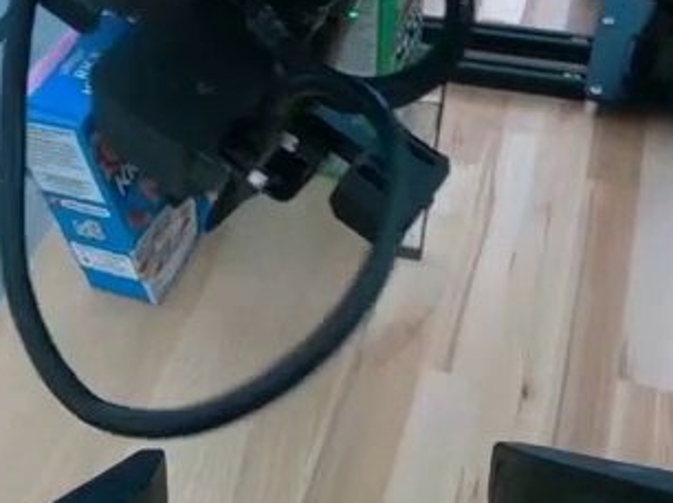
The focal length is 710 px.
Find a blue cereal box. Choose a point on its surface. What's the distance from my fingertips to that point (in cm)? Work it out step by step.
Where the fingertips would meet: at (325, 480), depth ~ 11.0 cm
Blue cereal box: at (133, 231), depth ~ 34.2 cm
Ahead = object depth - fingertip depth = 34.2 - 11.0 = 23.2 cm
Right of the fingertips ~ -7.1 cm
Down from the fingertips ~ -7.9 cm
Total distance = sqrt(ahead**2 + right**2 + down**2) = sqrt(23.2**2 + (-7.1)**2 + (-7.9)**2) = 25.5 cm
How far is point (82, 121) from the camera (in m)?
0.29
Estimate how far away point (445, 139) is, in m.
0.65
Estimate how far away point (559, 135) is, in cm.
63.7
